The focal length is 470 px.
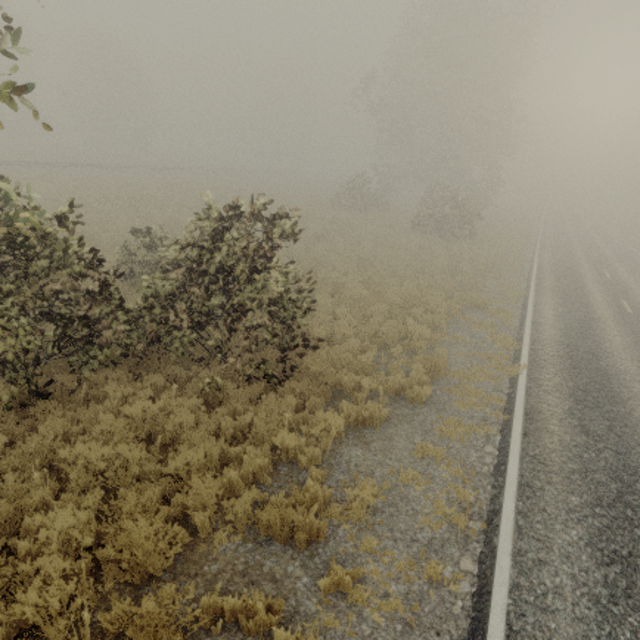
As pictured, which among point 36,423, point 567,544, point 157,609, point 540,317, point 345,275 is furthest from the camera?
point 345,275

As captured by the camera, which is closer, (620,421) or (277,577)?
(277,577)

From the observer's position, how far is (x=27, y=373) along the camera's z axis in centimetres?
726

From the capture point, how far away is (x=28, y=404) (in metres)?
7.54

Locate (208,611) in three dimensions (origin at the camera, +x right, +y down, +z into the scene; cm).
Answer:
(-117, 308, 486)

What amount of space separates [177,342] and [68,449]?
318cm

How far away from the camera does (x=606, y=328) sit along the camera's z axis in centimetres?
1587

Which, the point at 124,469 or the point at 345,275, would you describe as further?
the point at 345,275

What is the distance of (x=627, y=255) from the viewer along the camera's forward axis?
33.9 meters

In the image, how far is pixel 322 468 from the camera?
7458 millimetres

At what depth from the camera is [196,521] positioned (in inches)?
234

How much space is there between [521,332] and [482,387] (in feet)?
15.7

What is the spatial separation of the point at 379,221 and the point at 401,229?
1.82 m

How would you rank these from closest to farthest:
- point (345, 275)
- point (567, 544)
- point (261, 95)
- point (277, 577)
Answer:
point (277, 577) < point (567, 544) < point (345, 275) < point (261, 95)

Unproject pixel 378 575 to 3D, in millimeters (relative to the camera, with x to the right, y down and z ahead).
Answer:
(712, 3102, 5567)

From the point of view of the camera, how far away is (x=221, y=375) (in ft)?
32.1

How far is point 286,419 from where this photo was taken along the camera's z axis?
26.9 feet

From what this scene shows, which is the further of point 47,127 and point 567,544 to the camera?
point 567,544

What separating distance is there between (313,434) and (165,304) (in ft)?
13.4

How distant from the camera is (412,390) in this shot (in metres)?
9.90

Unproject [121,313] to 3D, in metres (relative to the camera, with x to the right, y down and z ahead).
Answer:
(-3.59, -0.11, 8.63)
